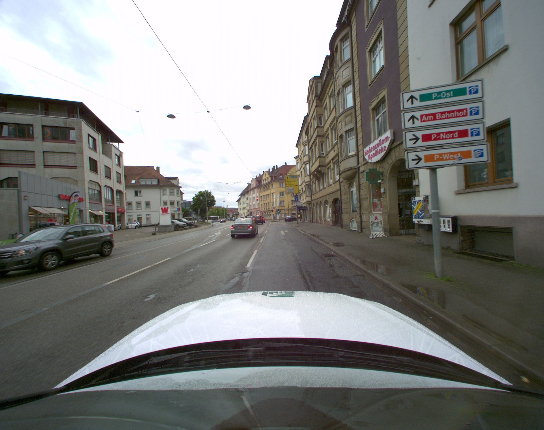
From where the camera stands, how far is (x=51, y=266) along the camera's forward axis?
724cm

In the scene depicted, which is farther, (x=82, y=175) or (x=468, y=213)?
(x=82, y=175)

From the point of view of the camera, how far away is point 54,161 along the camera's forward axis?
2418 centimetres

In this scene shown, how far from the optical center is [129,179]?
5579 centimetres

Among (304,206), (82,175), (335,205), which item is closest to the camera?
(335,205)

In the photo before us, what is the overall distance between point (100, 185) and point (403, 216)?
36683 millimetres

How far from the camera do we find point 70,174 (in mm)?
24554

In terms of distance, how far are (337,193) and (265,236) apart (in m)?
8.42

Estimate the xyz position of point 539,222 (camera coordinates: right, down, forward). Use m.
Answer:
(5.74, 0.19, 4.44)

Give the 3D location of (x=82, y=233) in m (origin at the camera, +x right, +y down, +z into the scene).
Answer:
(-8.52, 0.87, 8.97)

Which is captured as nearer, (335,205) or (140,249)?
(140,249)

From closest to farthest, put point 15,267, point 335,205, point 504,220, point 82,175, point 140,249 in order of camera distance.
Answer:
point 504,220
point 15,267
point 140,249
point 335,205
point 82,175

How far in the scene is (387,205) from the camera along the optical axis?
1051 centimetres

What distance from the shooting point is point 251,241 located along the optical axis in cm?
1206

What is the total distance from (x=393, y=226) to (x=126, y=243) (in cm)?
1914

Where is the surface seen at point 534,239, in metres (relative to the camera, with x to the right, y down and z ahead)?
(5.76, 0.56, 4.53)

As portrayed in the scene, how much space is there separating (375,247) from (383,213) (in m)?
3.55

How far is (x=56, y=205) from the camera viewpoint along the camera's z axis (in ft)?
65.4

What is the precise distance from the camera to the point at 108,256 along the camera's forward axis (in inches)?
378

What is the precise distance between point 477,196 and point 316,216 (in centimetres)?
2292

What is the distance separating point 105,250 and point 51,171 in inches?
950

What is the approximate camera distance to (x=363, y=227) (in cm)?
1352
